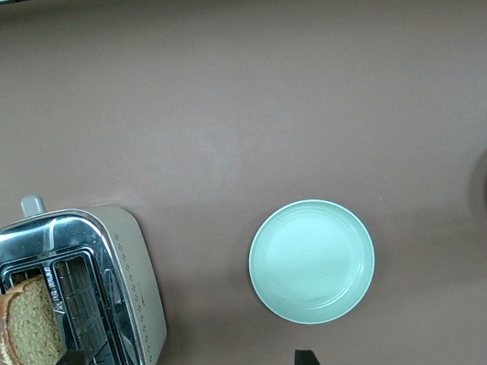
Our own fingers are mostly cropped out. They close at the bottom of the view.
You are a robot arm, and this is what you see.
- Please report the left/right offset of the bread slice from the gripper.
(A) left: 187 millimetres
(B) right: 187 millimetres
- A
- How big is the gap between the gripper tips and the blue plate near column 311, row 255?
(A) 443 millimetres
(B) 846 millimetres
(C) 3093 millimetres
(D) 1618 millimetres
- A
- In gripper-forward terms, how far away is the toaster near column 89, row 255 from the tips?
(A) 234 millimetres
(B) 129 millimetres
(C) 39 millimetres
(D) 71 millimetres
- A
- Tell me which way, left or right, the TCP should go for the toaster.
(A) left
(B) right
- A
